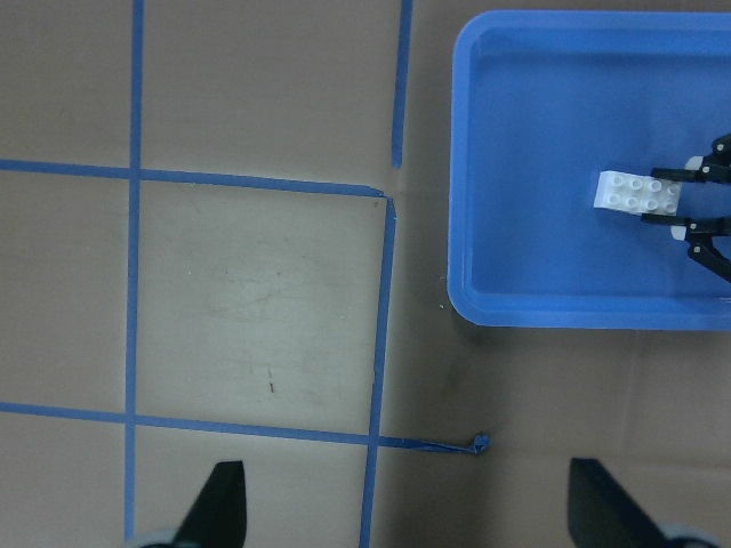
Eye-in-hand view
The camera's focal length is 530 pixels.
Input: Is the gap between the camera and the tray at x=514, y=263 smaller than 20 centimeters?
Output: No
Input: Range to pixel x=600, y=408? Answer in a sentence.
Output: Pixel x=600, y=408 appears at a camera distance of 50.4 centimeters.
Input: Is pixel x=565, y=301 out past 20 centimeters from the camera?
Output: Yes
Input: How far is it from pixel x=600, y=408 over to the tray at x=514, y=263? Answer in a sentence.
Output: A string stretched from pixel x=600, y=408 to the tray at x=514, y=263 would measure 16.3 centimeters.
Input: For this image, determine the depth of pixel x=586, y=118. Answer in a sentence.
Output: The camera is separated from pixel x=586, y=118 by 47.0 centimeters.
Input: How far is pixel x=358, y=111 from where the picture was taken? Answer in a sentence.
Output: From where the picture was taken, pixel x=358, y=111 is about 47.9 centimeters away.
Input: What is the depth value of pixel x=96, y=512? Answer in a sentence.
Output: The depth of pixel x=96, y=512 is 53.7 centimeters.
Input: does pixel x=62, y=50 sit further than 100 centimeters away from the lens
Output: No
